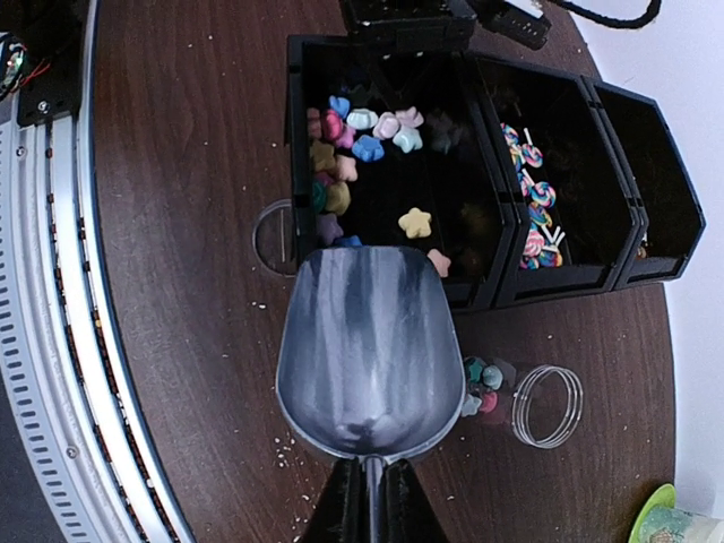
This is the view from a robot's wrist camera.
Q: Depth to the spot at pixel (66, 210), please.
A: 260 mm
Q: Depth to the spot at pixel (694, 327), please.
A: 454 mm
Q: Depth to the spot at pixel (166, 183), please.
A: 293 mm
